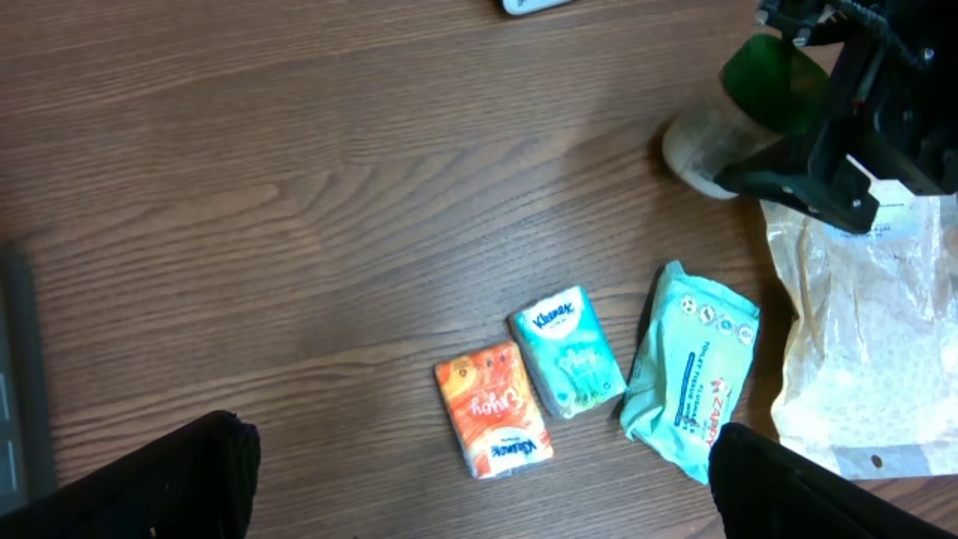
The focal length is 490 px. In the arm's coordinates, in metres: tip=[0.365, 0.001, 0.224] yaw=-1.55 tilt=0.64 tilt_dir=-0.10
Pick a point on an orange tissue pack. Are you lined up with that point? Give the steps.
Orange tissue pack: pixel (484, 381)
Where the gripper would land, going straight down: (451, 385)
Error right in the picture ≈ 0.019 m
Error up in the picture ≈ 0.003 m
Picture right, in the arm's axes = (cos(yaw), sin(yaw)) = (cos(-1.55), sin(-1.55)) = (0.021, -1.000)
Picture up, in the arm's axes = (-sin(yaw), cos(yaw)) = (1.000, 0.021)
Move = error right × picture right + error up × picture up = 0.019 × (0.021, -1.000) + 0.003 × (1.000, 0.021) = (0.003, -0.019) m
New position = tip + move = (0.365, 0.001) + (0.003, -0.019) = (0.368, -0.018) m
Length of the move = √(0.003² + (-0.019)²) = 0.019 m
Lined up (within 0.02 m)? 0.019 < 0.02, so yes
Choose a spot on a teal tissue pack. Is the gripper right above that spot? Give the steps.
Teal tissue pack: pixel (557, 328)
Where the gripper would land, going straight down: (451, 385)
Error right in the picture ≈ 0.065 m
Error up in the picture ≈ 0.034 m
Picture right, in the arm's axes = (cos(yaw), sin(yaw)) = (cos(-1.55), sin(-1.55)) = (0.021, -1.000)
Picture up, in the arm's axes = (-sin(yaw), cos(yaw)) = (1.000, 0.021)
Move = error right × picture right + error up × picture up = 0.065 × (0.021, -1.000) + 0.034 × (1.000, 0.021) = (0.035, -0.064) m
New position = tip + move = (0.365, 0.001) + (0.035, -0.064) = (0.400, -0.063) m
Length of the move = √(0.035² + (-0.064)²) = 0.073 m
Lined up (within 0.02 m)? 0.073 ≥ 0.02, so no
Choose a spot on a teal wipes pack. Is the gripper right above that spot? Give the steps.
Teal wipes pack: pixel (696, 351)
Where the gripper would land, going straight down: (451, 385)
Error right in the picture ≈ 0.158 m
Error up in the picture ≈ 0.021 m
Picture right, in the arm's axes = (cos(yaw), sin(yaw)) = (cos(-1.55), sin(-1.55)) = (0.021, -1.000)
Picture up, in the arm's axes = (-sin(yaw), cos(yaw)) = (1.000, 0.021)
Move = error right × picture right + error up × picture up = 0.158 × (0.021, -1.000) + 0.021 × (1.000, 0.021) = (0.024, -0.158) m
New position = tip + move = (0.365, 0.001) + (0.024, -0.158) = (0.389, -0.157) m
Length of the move = √(0.024² + (-0.158)²) = 0.160 m
Lined up (within 0.02 m)? 0.160 ≥ 0.02, so no
